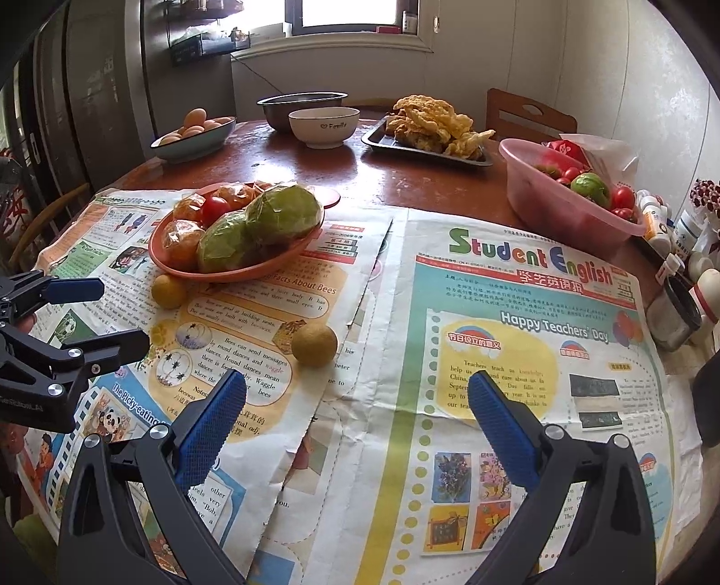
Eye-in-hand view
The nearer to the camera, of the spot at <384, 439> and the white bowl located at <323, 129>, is the spot at <384, 439>.
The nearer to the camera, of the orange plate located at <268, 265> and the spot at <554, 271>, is the orange plate located at <268, 265>.
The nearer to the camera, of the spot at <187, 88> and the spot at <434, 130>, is the spot at <434, 130>.
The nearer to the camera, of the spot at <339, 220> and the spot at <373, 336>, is the spot at <373, 336>.
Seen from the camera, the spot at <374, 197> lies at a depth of 28.4 cm.
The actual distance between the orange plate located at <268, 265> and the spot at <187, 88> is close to 109.2 cm.
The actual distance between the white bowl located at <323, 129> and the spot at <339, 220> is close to 21.2 cm.
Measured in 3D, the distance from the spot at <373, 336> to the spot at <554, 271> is 17.3 cm.
